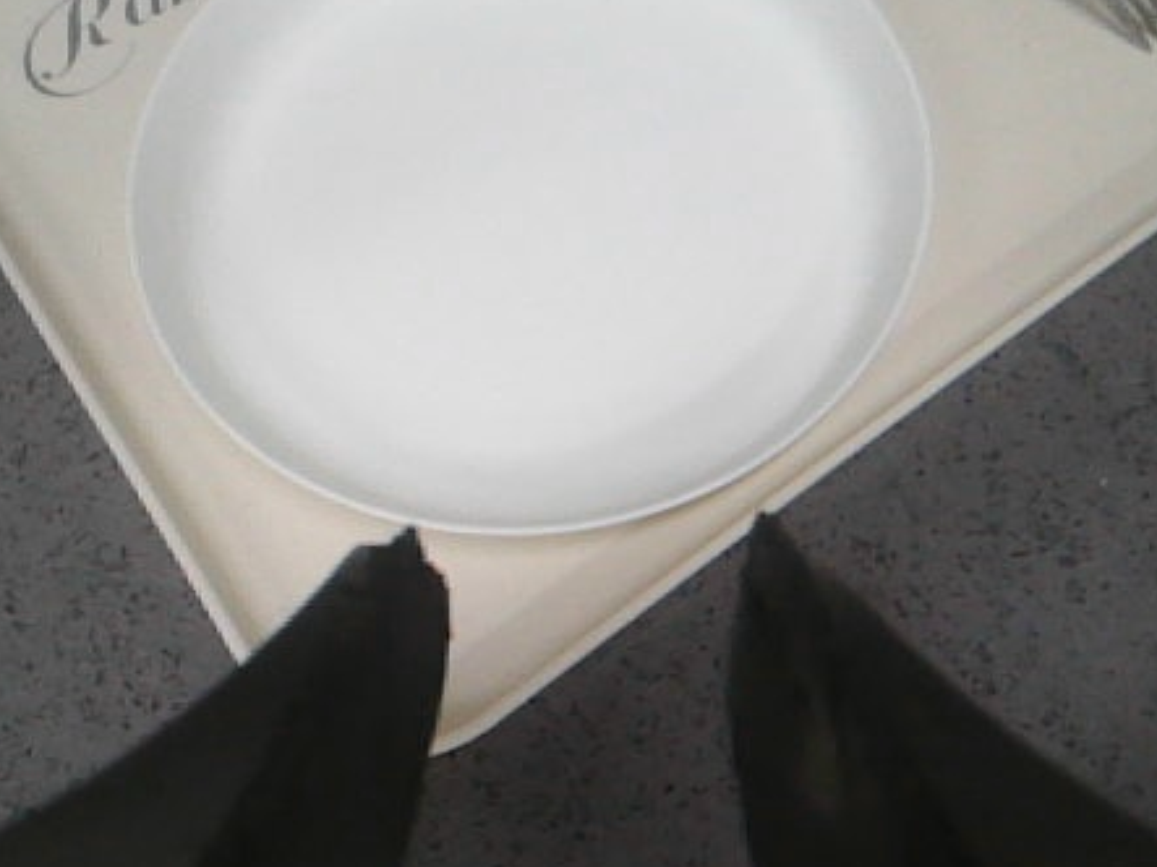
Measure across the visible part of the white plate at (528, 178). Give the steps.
Physical size ≈ 18.4 cm
Edge pixels: (131, 194), (928, 194)
Size in pixels = 928 − 131 = 797 px
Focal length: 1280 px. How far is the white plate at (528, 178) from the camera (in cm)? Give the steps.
Distance from the camera = focal length × physical size ÷ size in pixels = 1280 × 18.4 ÷ 797 = 29.6 cm
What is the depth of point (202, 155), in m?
0.314
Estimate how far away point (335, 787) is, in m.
0.092
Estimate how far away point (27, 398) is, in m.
0.300
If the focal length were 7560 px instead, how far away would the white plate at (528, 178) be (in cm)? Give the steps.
Distance from the camera = focal length × physical size ÷ size in pixels = 7560 × 18.4 ÷ 797 = 174.5 cm
